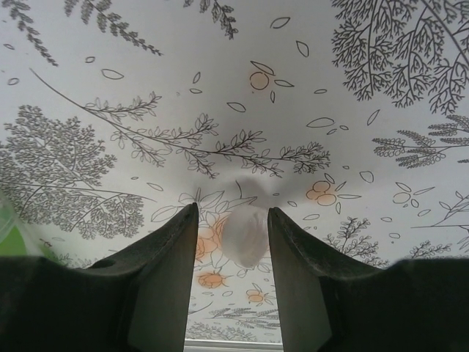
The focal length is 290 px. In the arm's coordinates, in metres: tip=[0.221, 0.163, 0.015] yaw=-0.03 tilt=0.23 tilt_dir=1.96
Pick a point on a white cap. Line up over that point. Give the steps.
White cap: pixel (245, 237)
Going straight down, the gripper lands at: (233, 202)
Error right in the picture ≈ 0.007 m
Error up in the picture ≈ -0.028 m
Picture right, in the arm's axes = (cos(yaw), sin(yaw)) = (cos(-0.03), sin(-0.03)) = (1.000, -0.030)
Picture up, in the arm's axes = (-sin(yaw), cos(yaw)) = (0.030, 1.000)
Move = error right * picture right + error up * picture up = 0.007 * (1.000, -0.030) + (-0.028) * (0.030, 1.000) = (0.006, -0.028) m
Goal = tip + move = (0.221, 0.163) + (0.006, -0.028) = (0.227, 0.135) m
Length of the move = sqrt(0.006^2 + (-0.028)^2) = 0.029 m
Lined up before the move (within 0.02 m)? 0.029 >= 0.02, so no
